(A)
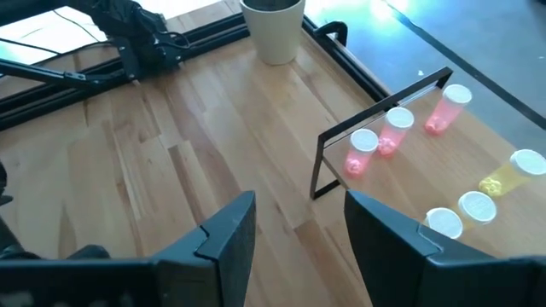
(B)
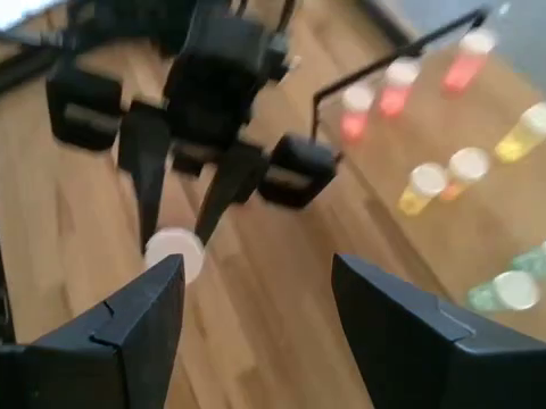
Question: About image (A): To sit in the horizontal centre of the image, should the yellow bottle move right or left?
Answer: Left

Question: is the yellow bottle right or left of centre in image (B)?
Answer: Right

